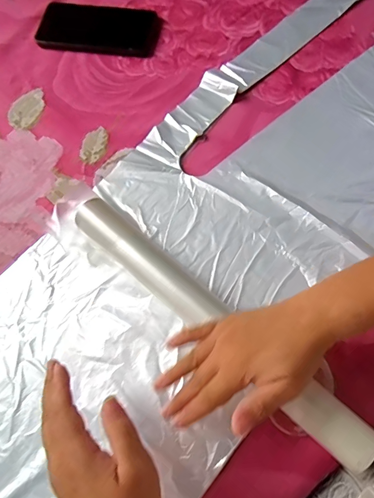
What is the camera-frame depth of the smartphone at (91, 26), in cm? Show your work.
Edge pixels: (38, 25), (160, 36)
Real size across the line of sight ~ 17.2 cm
Apparent size = sqrt((160 - 38)**2 + (36 - 25)**2) = 122 px
Focal length ~ 360 px
Depth = focal length * real size / apparent size = 360 * 17.2 / 122 = 50.8 cm
